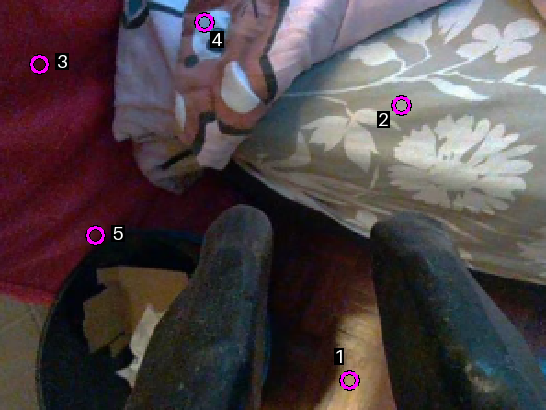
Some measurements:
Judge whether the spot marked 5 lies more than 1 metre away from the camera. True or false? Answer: False
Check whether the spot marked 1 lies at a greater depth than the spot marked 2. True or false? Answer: True
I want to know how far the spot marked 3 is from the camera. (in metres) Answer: 0.418 metres
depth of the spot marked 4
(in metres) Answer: 0.390 metres
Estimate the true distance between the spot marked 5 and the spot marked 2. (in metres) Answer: 0.451 metres
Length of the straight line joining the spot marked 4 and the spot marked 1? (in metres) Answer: 0.579 metres
